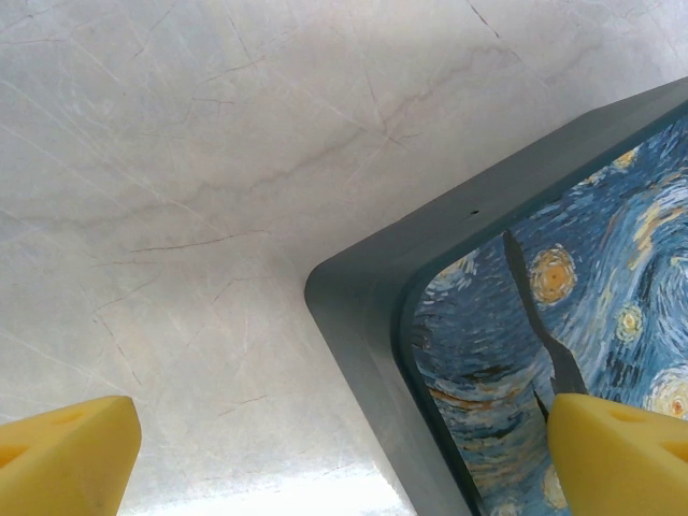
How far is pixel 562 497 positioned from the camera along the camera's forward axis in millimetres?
96

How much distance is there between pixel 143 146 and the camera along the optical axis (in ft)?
0.432

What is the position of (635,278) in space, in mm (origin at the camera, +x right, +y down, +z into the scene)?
(70, 5, 98)

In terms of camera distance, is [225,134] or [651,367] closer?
[651,367]

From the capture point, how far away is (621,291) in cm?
9.7

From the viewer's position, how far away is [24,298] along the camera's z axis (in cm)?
12.2

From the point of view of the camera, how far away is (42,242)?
0.403ft

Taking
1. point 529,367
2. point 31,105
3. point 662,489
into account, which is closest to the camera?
point 662,489

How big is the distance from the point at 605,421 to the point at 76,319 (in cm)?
13.7

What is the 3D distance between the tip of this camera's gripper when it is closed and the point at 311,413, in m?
0.062

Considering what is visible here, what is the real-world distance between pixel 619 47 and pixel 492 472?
0.210 m

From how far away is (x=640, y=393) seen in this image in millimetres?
100

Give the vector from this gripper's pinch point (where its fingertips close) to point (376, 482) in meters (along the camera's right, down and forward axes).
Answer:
(0.014, 0.050, 0.067)

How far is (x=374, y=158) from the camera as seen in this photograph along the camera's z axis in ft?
0.517

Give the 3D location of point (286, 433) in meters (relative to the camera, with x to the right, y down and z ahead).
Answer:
(-0.018, 0.061, 0.148)

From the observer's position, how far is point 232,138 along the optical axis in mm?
140

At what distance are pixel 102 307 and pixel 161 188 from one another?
1.61 inches

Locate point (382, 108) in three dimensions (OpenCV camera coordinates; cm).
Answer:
(1.7, -5.7, 15.8)

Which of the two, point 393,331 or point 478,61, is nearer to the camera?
point 393,331

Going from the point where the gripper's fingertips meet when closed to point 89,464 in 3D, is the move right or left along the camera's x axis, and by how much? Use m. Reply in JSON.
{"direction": "left", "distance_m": 0.046}

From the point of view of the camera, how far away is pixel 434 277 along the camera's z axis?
0.263 ft

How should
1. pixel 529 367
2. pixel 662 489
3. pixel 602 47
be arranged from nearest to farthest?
1. pixel 662 489
2. pixel 529 367
3. pixel 602 47

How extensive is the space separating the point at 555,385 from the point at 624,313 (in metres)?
0.025

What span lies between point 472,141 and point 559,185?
0.294 ft

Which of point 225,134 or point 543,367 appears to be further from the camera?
point 225,134

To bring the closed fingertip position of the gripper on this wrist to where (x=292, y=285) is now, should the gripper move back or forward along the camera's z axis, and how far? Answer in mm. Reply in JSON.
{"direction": "forward", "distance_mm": 55}

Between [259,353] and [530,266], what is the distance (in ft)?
0.305
